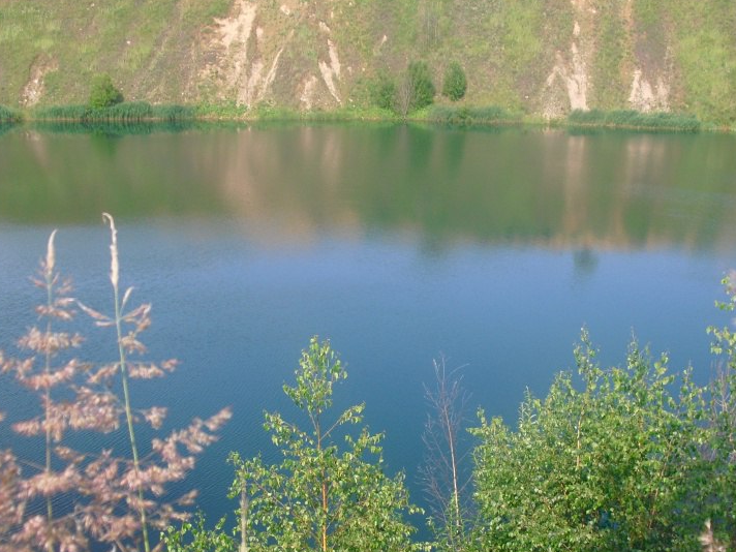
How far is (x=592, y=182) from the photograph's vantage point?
3915cm

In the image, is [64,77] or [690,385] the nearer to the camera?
[690,385]

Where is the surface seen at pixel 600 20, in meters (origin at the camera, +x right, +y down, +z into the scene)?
(19.83, -21.80, 67.38)

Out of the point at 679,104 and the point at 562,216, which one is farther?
the point at 679,104

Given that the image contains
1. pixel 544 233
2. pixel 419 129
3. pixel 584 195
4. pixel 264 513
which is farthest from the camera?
pixel 419 129

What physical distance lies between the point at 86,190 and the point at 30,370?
35.0 metres

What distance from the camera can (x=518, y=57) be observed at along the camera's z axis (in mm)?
66317

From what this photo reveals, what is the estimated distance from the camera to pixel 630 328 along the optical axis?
20.1 metres

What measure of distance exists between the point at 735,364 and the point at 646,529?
2.01 meters

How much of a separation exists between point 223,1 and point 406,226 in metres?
46.9

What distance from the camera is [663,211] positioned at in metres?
33.4

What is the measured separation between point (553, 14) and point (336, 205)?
43.0 m

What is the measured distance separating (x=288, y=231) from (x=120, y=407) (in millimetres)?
27368

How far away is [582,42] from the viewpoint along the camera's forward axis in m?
66.2

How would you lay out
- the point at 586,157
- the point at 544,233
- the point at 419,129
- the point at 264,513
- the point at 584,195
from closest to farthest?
the point at 264,513
the point at 544,233
the point at 584,195
the point at 586,157
the point at 419,129

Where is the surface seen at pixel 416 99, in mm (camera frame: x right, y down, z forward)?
(3906, -14107, 63938)

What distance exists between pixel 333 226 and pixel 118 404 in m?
27.8

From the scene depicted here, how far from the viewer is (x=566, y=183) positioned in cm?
3860

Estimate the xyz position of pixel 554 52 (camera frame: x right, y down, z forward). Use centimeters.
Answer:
(1560, -1864, 6597)

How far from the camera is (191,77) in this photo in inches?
2584

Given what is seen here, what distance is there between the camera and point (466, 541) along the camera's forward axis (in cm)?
916

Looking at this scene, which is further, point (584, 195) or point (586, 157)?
point (586, 157)

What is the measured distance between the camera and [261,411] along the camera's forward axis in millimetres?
15672
